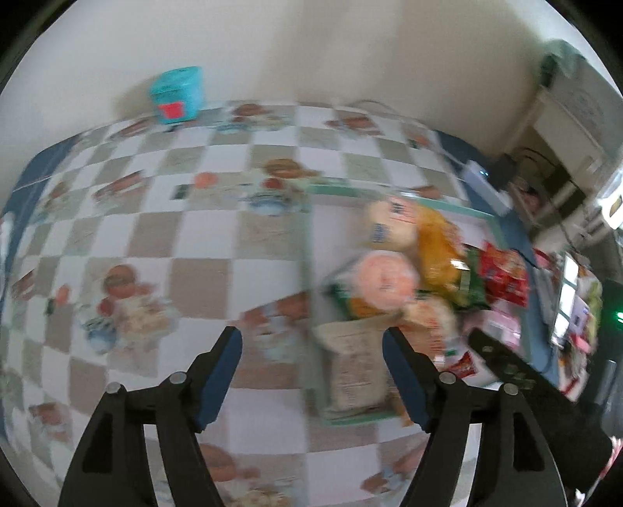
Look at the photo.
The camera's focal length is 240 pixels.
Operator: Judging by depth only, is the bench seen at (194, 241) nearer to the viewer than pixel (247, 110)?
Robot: Yep.
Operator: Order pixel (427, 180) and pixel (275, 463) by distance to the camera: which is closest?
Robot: Pixel (275, 463).
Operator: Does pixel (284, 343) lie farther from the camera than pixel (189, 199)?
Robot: Nope.
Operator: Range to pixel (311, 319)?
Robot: About 19.8 centimeters.
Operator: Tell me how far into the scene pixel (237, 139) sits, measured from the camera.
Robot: About 30.4 centimeters.
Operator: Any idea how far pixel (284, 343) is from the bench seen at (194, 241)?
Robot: About 13.7 centimeters.
